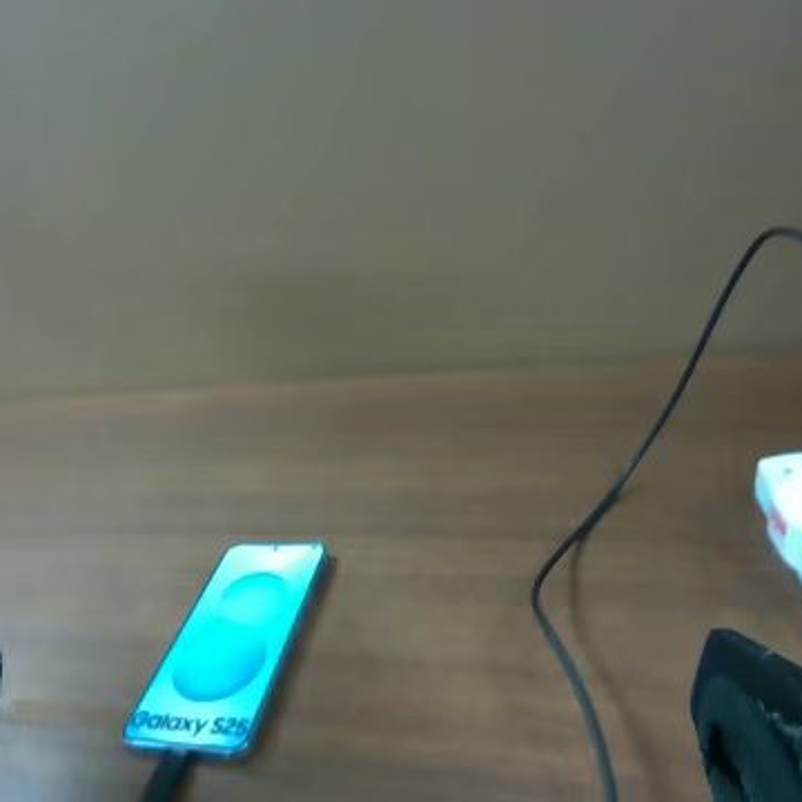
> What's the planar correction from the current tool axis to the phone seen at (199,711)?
7.3cm to the left; 21.1cm down
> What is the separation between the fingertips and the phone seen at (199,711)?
~28.8cm
